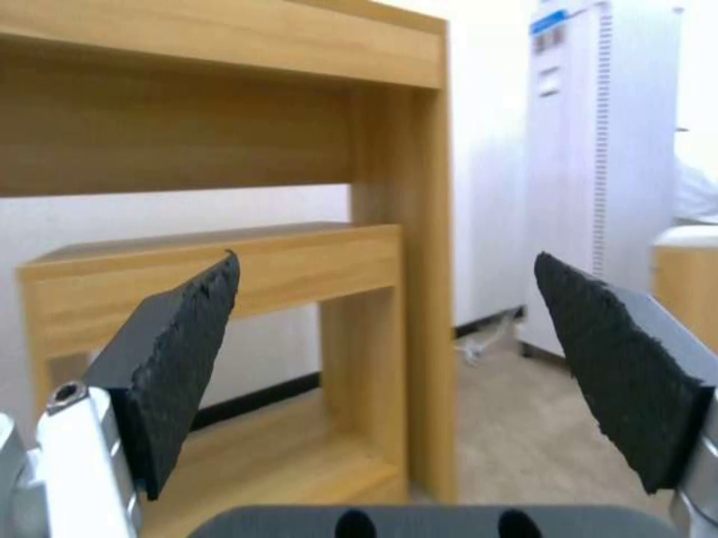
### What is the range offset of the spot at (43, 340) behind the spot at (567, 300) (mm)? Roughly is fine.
325 mm

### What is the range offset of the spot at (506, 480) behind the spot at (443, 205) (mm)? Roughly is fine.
145 mm

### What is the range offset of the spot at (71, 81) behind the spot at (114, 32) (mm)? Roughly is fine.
204 mm

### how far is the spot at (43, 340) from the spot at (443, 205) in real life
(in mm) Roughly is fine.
635 mm

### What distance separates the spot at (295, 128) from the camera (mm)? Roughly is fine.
871 mm

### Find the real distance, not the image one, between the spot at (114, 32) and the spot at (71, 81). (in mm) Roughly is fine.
303 mm

